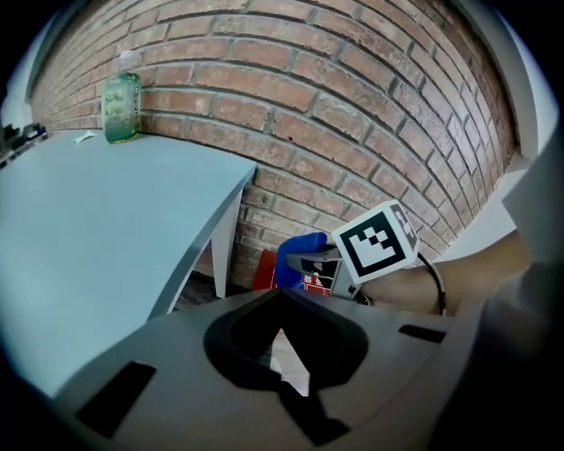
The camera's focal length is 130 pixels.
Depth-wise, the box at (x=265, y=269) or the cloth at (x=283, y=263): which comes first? The cloth
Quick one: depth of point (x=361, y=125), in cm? Approx. 20.1 cm
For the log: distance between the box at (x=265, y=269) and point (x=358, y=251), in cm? Approx. 26.6 cm
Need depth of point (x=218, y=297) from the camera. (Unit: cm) Approx. 66.9 cm
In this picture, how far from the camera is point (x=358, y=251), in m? Approx. 0.124 m
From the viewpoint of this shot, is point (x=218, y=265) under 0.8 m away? Yes
